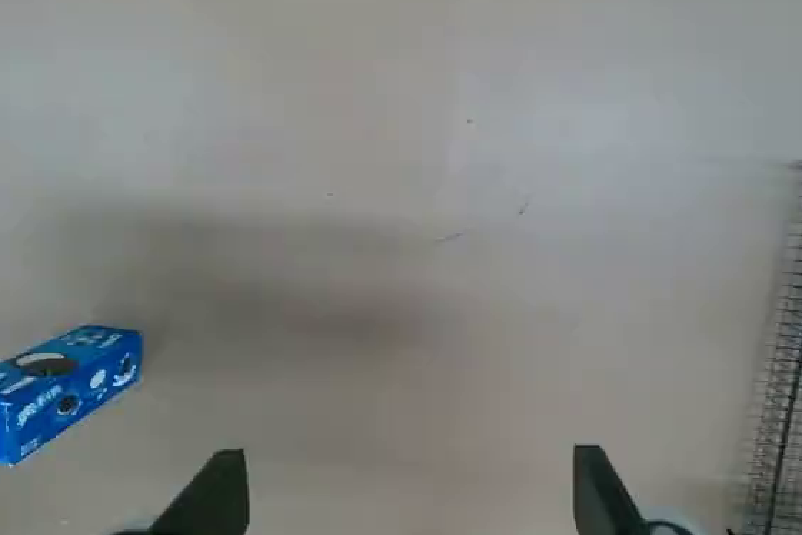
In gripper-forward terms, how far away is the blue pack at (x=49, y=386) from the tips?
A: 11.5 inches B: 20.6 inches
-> A
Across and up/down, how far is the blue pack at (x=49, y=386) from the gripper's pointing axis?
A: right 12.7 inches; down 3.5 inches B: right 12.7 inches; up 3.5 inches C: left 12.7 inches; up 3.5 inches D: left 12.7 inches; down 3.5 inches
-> D
